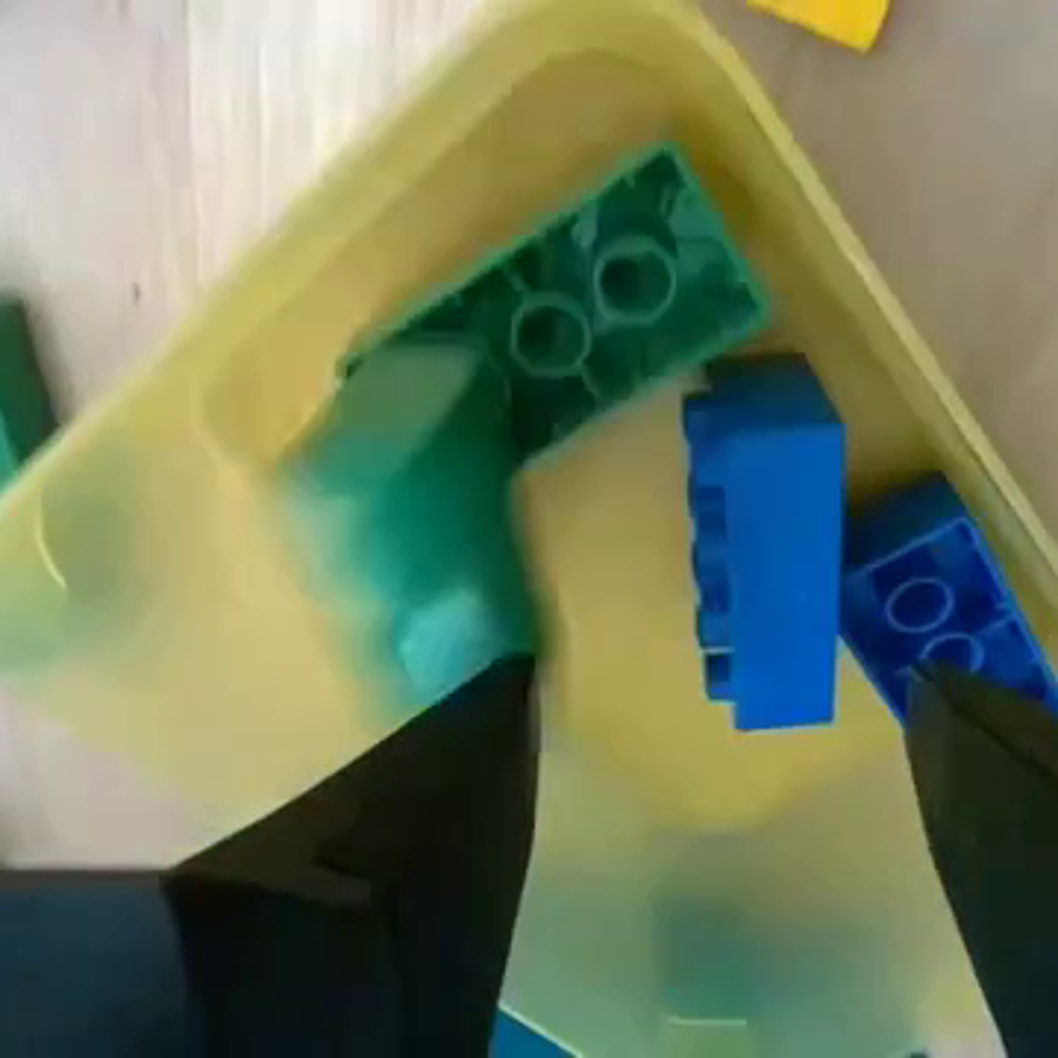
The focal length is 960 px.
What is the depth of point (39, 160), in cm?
15.7
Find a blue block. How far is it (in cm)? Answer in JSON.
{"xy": [765, 430], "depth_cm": 14.4}
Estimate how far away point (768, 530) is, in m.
0.152
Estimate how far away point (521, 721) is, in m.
0.089
